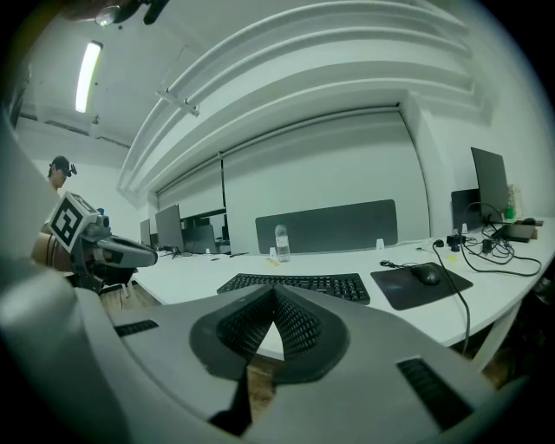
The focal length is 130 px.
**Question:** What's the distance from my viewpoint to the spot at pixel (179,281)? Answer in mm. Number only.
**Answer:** 474

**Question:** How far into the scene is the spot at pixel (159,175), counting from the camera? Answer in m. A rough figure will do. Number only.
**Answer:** 1.53

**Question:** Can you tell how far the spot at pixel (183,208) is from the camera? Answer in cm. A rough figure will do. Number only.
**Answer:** 157

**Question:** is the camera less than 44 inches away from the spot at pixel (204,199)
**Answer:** Nope.

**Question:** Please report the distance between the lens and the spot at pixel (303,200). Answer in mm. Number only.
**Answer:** 990

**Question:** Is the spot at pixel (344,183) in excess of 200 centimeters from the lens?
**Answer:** Nope.

